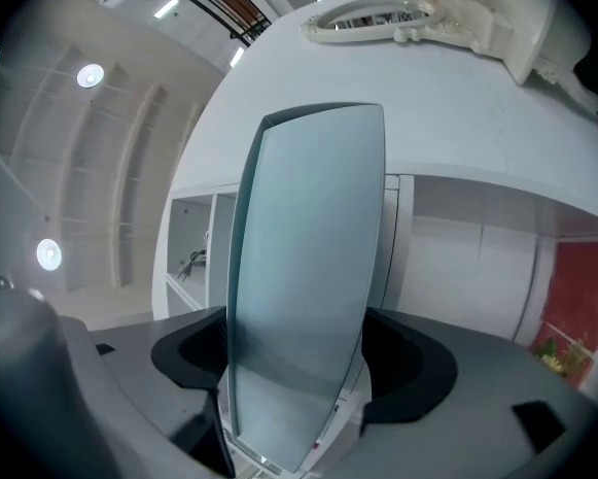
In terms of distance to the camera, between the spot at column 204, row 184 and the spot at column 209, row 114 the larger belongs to the spot at column 209, row 114.
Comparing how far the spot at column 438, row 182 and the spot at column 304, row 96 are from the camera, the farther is the spot at column 304, row 96.
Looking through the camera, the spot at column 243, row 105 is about 65.5 cm away.
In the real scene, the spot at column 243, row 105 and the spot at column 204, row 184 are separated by 69.6 cm, point to point.
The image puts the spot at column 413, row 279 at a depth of 31.8 cm.
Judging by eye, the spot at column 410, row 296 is 31.8 cm from the camera.
